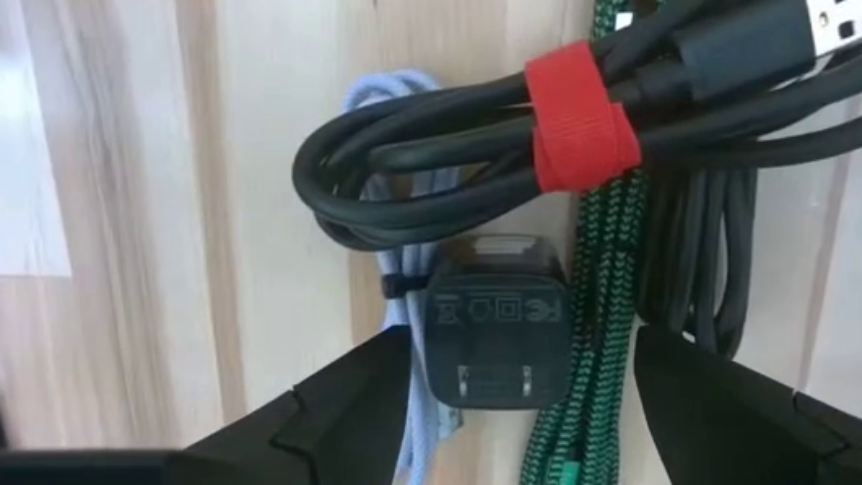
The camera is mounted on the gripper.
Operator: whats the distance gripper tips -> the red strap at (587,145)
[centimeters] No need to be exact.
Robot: 4
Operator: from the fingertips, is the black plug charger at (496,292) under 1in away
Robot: Yep.
